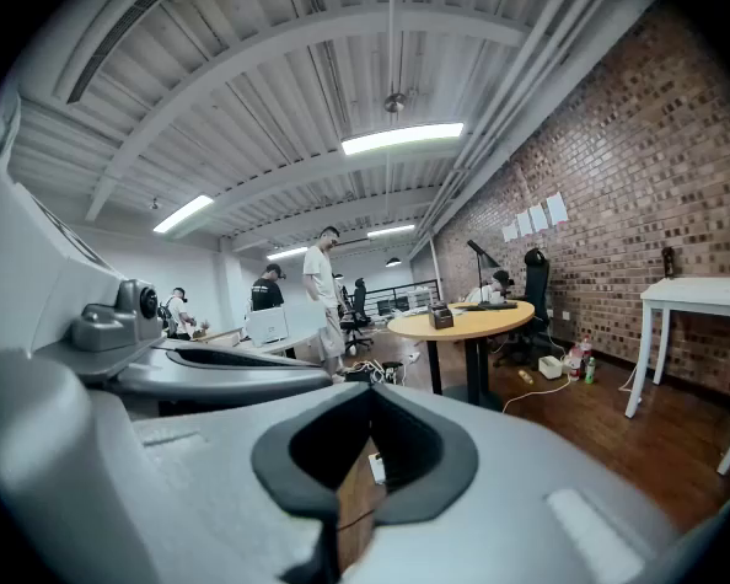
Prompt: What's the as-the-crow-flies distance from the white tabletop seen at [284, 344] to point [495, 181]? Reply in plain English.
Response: Best guess: 11.2 ft.

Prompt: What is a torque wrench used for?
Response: Tightening bolts to a set torque

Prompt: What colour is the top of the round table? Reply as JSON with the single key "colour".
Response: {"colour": "yellow"}

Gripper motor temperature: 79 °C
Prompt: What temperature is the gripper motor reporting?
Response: The gripper motor is reporting 79 °C.

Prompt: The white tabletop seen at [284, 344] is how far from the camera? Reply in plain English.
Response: Close to 4.1 ft.

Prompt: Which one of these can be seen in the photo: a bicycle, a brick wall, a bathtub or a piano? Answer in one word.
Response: Wall

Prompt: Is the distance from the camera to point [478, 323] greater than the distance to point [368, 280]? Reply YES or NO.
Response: NO

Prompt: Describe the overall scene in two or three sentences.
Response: This is a wide, fisheye view of an indoor workspace with a white arched ceiling, bright strip lights and a brown brick wall. Several people are standing or sitting around tables, and there are cables and other items on the dark wooden floor. Grey and black parts of the gripper fill the foreground.

